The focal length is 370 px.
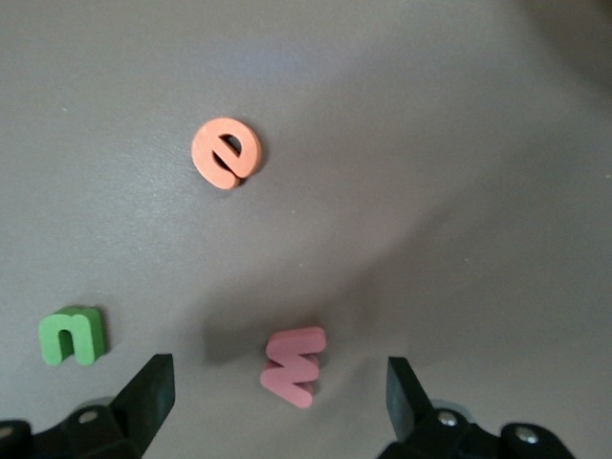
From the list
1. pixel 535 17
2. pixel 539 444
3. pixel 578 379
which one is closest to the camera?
pixel 539 444

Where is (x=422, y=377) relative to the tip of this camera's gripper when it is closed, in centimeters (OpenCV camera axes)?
(6.1, 0.5, 0.0)

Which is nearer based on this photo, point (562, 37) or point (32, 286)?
point (562, 37)

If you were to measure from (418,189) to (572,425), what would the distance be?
0.130 m

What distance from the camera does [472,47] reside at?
138 mm

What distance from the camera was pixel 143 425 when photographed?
4.80 inches

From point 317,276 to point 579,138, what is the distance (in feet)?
0.383

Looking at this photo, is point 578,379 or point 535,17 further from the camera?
point 578,379

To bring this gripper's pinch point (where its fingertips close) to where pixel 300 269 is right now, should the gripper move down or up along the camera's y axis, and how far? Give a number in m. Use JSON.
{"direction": "up", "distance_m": 0.044}

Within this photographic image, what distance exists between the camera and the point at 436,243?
0.501ft

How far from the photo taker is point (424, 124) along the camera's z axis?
14.4cm

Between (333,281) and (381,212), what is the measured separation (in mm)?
35

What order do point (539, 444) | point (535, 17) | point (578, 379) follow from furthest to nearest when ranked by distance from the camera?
point (578, 379) → point (535, 17) → point (539, 444)

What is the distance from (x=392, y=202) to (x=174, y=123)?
0.305ft

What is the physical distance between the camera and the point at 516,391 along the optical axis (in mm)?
164

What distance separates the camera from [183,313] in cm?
16.2

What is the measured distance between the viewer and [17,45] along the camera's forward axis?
0.144 meters

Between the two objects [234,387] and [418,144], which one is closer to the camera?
[418,144]

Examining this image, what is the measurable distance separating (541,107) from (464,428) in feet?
0.393

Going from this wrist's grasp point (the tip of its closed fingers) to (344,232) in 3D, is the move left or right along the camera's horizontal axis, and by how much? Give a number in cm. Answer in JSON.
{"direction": "right", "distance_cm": 2.6}

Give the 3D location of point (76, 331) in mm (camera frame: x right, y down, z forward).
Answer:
(-99, 43, 157)

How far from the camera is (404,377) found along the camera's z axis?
12.9 cm

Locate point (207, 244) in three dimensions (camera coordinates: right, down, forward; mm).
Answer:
(-42, 6, 156)

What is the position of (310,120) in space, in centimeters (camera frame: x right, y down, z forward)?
(0.1, -4.3, 14.5)

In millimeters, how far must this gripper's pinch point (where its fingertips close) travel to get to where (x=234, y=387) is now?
26

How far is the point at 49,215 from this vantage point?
156 millimetres

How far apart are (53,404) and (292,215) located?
14.5 cm
